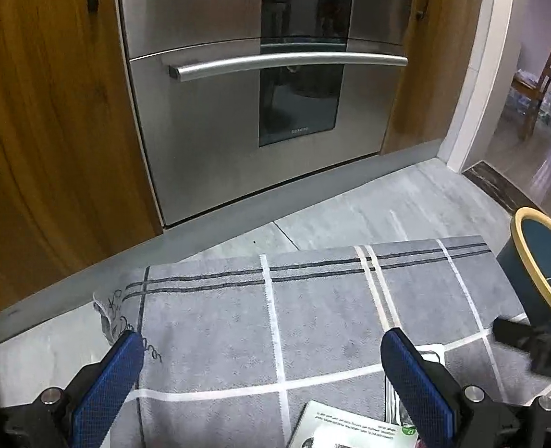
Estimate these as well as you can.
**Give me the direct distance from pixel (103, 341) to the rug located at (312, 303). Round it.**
42 centimetres

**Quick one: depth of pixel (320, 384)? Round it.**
23 centimetres

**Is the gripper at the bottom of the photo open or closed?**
It is open.

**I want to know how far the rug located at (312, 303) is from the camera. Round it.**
30 centimetres

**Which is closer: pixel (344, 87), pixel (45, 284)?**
pixel (45, 284)

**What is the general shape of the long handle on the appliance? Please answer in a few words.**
A long, slender bar.

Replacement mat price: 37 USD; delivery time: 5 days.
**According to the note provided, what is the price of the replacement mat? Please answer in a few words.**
37 USD

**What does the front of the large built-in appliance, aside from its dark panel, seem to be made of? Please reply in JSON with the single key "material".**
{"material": "metal"}

